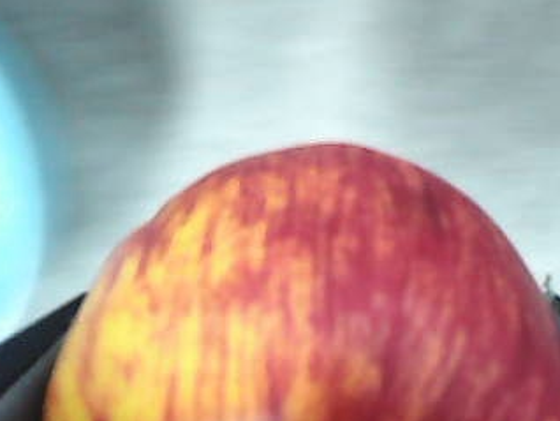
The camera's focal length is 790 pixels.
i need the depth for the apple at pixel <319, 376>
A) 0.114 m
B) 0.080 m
B) 0.080 m
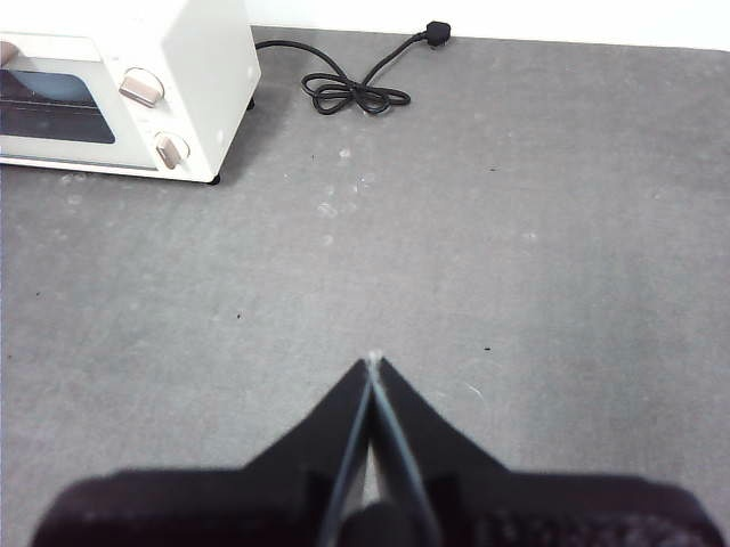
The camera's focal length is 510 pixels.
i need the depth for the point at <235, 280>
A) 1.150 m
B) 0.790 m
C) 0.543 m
C) 0.543 m
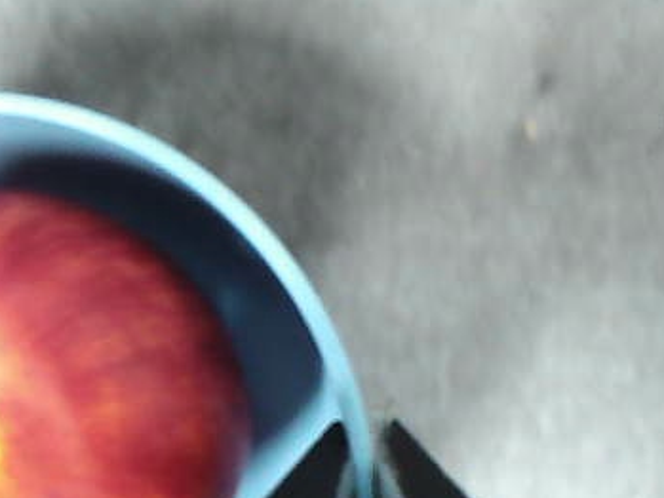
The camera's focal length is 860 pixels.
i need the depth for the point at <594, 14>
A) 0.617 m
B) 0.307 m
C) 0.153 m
C) 0.153 m
